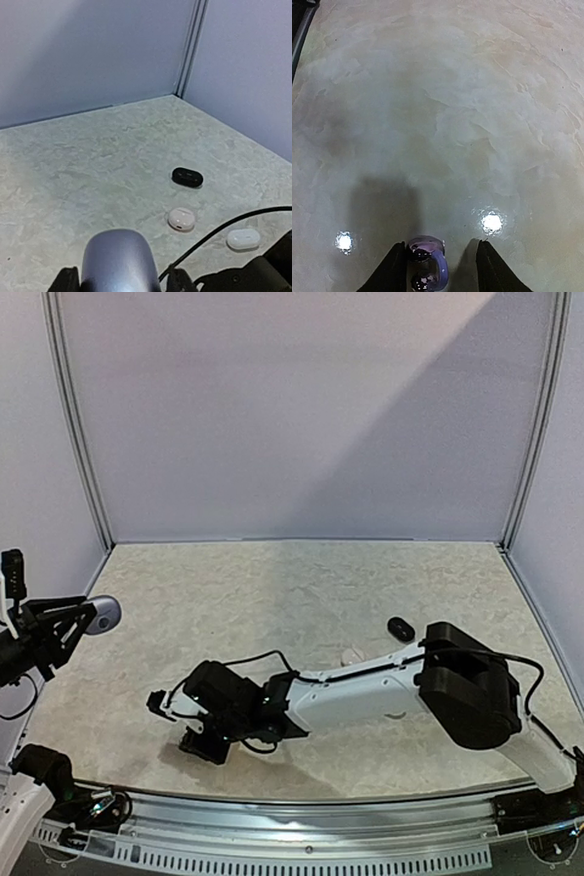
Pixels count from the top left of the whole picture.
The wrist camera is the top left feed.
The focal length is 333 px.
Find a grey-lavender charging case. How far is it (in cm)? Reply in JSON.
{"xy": [121, 288], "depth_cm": 8.7}
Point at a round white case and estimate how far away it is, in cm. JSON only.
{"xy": [181, 219], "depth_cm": 55.3}
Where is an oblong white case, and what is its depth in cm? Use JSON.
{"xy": [243, 239], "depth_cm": 52.7}
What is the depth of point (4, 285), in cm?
38.8
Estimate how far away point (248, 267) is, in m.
0.224
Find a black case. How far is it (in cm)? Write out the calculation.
Position in the image: (188, 177)
Endpoints: (172, 174), (202, 181)
Apparent span = √((202 − 172)² + (181 − 174)²) = 31 px
Real span ≈ 6.6 cm
Distance from the camera = focal length × real span ÷ apparent span = 333 × 6.6 ÷ 31 = 70.9 cm
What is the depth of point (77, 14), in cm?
76.4
